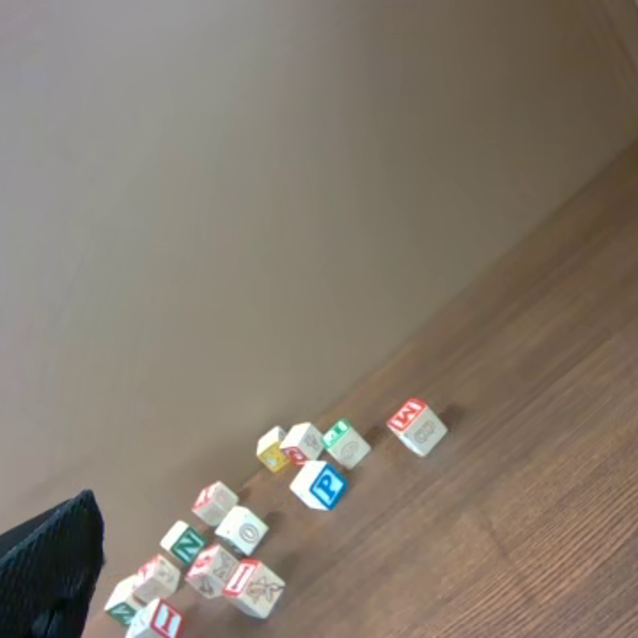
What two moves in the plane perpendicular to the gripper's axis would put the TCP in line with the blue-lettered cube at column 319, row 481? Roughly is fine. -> left: 0.05 metres; down: 0.26 metres
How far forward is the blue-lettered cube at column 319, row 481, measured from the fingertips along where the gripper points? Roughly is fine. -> 0.32 metres
